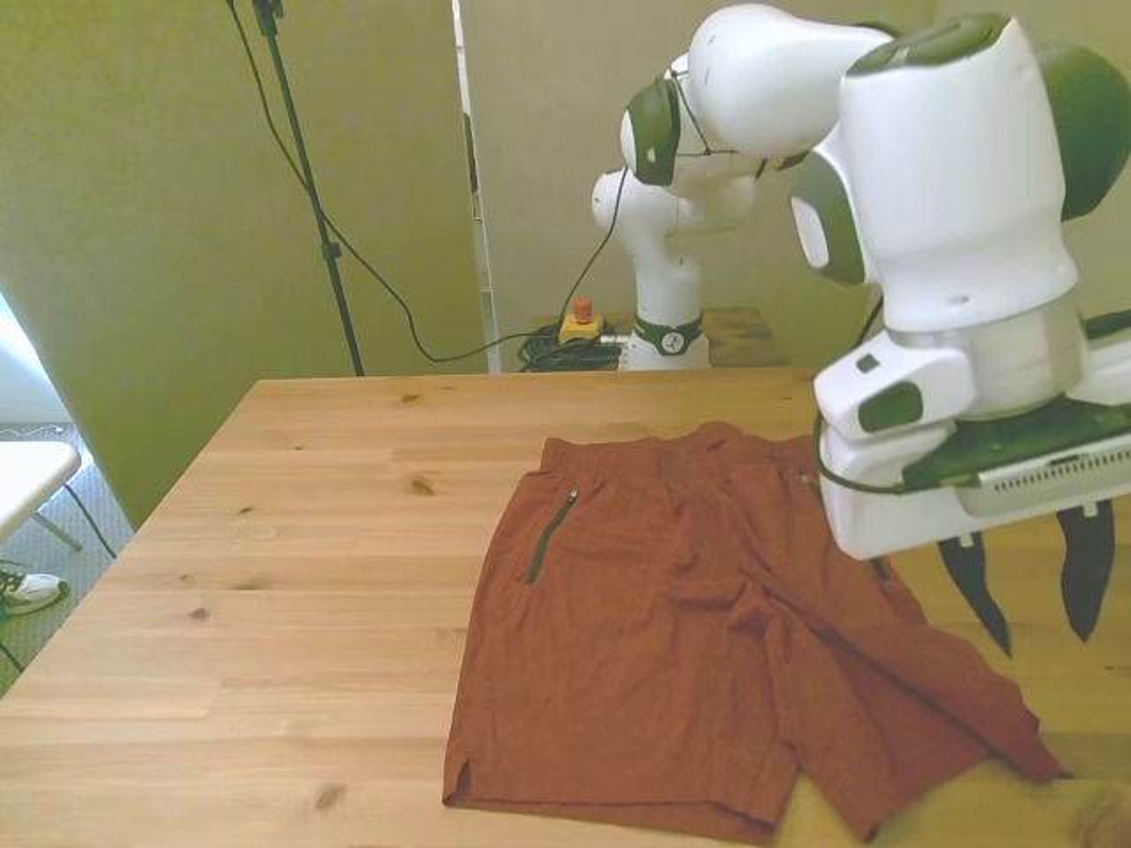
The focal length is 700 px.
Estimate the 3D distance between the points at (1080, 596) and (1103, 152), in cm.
24.0
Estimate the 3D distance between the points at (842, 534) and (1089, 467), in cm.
12.5
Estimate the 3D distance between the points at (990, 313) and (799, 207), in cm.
13.1
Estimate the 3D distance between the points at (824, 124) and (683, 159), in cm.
20.6
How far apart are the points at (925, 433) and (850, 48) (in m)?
0.328
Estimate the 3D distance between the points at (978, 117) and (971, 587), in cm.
25.3
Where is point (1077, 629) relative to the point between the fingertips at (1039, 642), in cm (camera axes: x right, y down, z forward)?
1.6, -1.0, -0.8
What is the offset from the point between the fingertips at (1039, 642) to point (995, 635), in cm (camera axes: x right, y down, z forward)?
-3.2, -0.7, -0.9
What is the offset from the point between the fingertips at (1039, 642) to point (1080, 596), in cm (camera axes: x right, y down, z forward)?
0.6, -3.4, -2.5
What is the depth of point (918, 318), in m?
0.340
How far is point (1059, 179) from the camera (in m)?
0.308
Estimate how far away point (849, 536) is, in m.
0.391
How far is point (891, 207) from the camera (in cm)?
32.6
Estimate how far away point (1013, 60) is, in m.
0.292
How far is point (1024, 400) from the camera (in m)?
0.329
